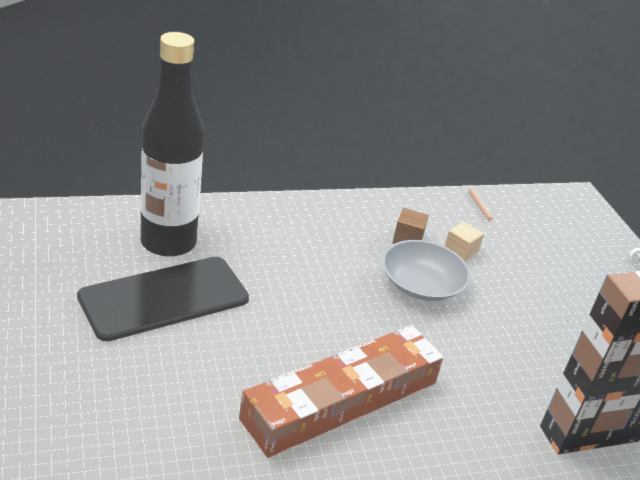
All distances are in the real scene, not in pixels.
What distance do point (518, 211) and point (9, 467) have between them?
0.663 m

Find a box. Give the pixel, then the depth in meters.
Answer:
(338, 389), 0.730 meters

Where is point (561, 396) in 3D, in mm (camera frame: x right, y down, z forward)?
(209, 136, 742)

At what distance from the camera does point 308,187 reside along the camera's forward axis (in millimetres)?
2406

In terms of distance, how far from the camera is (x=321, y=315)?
85.7 cm

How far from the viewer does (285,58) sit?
3.046m

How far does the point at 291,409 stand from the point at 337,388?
0.158 ft

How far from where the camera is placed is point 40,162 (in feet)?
7.608

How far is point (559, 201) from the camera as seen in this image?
109.4 centimetres

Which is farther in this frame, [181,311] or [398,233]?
[398,233]

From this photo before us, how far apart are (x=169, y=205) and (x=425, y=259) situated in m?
0.285

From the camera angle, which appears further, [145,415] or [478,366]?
[478,366]

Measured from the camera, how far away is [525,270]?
0.966 metres

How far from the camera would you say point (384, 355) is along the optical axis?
0.771 m

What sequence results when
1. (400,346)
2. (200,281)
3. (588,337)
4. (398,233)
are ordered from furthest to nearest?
1. (398,233)
2. (200,281)
3. (400,346)
4. (588,337)

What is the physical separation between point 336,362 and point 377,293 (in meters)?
0.157

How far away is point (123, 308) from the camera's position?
0.813 meters

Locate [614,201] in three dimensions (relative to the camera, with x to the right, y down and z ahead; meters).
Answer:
(0.888, -0.116, 2.580)
